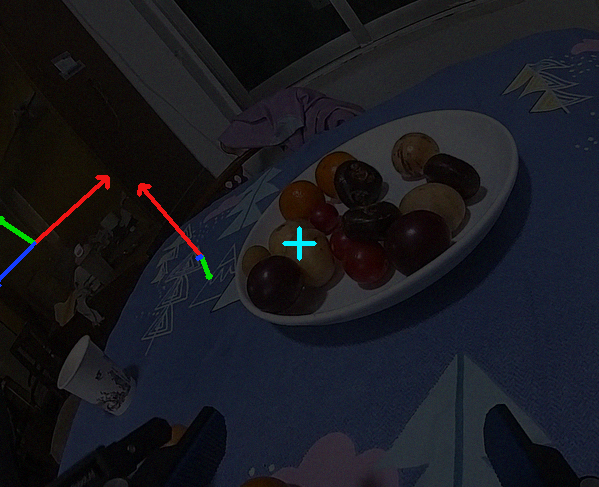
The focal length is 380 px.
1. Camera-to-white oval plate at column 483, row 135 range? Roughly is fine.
roughly 28 centimeters
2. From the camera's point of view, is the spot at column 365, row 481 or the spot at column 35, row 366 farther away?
the spot at column 35, row 366
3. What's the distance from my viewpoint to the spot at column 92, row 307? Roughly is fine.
roughly 137 centimeters
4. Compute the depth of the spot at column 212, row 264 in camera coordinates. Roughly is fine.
roughly 49 centimeters
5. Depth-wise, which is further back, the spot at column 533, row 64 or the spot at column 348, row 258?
the spot at column 533, row 64
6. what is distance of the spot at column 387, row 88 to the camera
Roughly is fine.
roughly 126 centimeters
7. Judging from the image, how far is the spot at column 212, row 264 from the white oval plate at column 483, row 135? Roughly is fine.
roughly 36 centimeters
